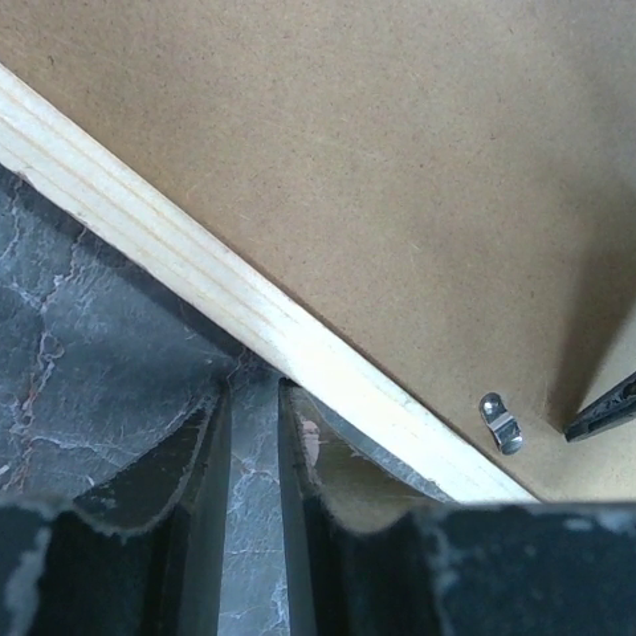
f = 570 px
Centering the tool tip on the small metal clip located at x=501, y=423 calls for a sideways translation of 7.3 centimeters to the right.
